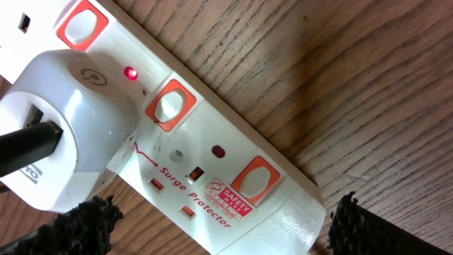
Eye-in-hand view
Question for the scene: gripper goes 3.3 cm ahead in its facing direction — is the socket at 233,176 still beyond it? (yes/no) No.
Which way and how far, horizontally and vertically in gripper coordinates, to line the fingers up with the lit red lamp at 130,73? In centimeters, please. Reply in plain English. To center the lit red lamp at 130,73 on the tool axis, the gripper moves 4.4 cm left and 4.9 cm up.
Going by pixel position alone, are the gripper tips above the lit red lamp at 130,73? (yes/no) No.
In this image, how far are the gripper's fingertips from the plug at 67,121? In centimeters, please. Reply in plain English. Right now, the plug at 67,121 is 6.7 cm from the gripper tips.
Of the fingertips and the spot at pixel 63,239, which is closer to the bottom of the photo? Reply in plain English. The spot at pixel 63,239 is nearer the bottom of the photo than the fingertips.
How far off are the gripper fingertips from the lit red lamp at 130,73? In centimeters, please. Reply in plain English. Measured from the fingertips, the lit red lamp at 130,73 is 7.5 cm away.
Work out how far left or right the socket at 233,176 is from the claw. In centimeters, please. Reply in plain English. The sideways correction needed to align the end effector with the socket at 233,176 is 0.5 cm right.
